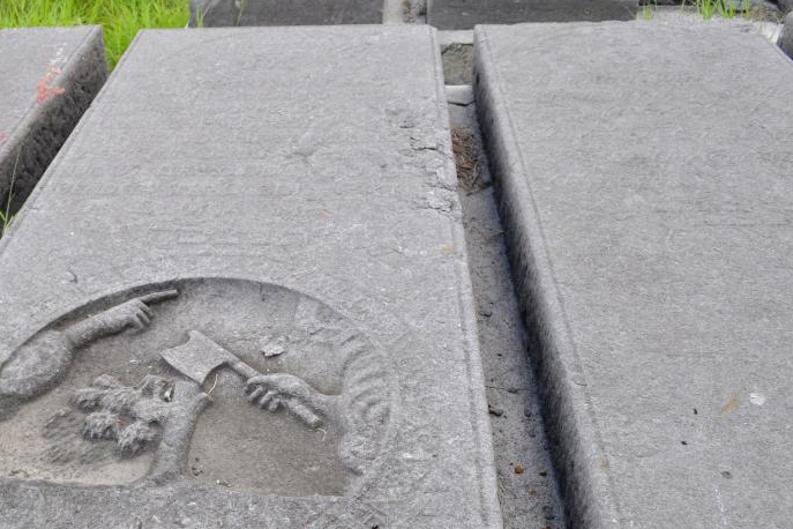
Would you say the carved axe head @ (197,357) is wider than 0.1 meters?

yes

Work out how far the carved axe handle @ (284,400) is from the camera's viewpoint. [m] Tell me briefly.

Maybe 1.9 meters.

